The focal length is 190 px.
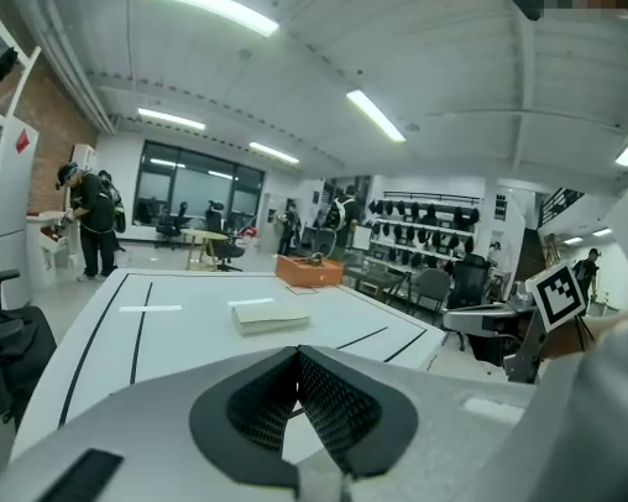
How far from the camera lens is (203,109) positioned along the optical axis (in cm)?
236.4

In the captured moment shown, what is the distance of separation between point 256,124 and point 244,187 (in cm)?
202.7

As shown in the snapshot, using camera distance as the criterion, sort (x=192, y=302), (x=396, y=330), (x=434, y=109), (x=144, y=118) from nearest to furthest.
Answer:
1. (x=192, y=302)
2. (x=396, y=330)
3. (x=434, y=109)
4. (x=144, y=118)

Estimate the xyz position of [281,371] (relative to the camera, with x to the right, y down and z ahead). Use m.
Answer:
(-0.015, 0.060, 0.082)

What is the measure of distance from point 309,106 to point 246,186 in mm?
2955

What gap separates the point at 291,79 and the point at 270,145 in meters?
2.199

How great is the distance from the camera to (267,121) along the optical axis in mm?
3100

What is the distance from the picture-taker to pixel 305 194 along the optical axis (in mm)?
5634

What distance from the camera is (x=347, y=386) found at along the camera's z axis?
67mm

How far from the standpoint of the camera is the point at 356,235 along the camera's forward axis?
324.9 cm

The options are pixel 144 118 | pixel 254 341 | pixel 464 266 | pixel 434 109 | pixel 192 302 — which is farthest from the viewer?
pixel 144 118

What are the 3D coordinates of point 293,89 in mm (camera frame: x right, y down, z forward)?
(-243, -2276, 2132)

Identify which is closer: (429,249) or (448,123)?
(448,123)

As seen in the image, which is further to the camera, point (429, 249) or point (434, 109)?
point (429, 249)

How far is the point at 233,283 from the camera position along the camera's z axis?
54.2cm

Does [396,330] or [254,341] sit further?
[396,330]

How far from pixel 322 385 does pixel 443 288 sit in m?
2.871

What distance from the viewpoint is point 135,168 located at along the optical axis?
299.8 cm

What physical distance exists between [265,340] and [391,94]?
289.3cm

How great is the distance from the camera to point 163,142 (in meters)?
3.277

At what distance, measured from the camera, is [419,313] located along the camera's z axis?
111.30 inches

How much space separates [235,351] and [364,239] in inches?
127.22

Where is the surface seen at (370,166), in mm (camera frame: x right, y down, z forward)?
(1443, -2135, 4427)
